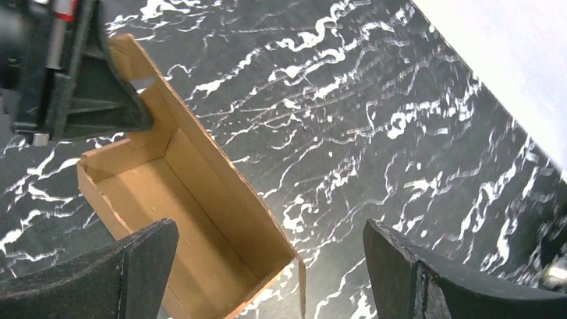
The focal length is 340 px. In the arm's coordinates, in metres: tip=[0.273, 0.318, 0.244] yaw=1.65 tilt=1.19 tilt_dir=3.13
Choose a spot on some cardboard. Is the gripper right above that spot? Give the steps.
Cardboard: pixel (160, 175)
Going straight down, the gripper lands at: (231, 264)
Gap right in the picture: about -0.078 m
Gap up in the picture: about 0.091 m
Picture right, in the arm's axes = (cos(yaw), sin(yaw)) = (cos(1.65), sin(1.65)) = (-0.079, 0.997)
Picture up, in the arm's axes = (-sin(yaw), cos(yaw)) = (-0.997, -0.079)
Move = gap right * picture right + gap up * picture up = -0.078 * (-0.079, 0.997) + 0.091 * (-0.997, -0.079) = (-0.085, -0.085) m
Goal = tip + move = (0.273, 0.318) + (-0.085, -0.085) = (0.188, 0.233) m
Distance to move = sqrt((-0.085)^2 + (-0.085)^2) = 0.120 m
Lined up (within 0.02 m)? 0.120 >= 0.02, so no
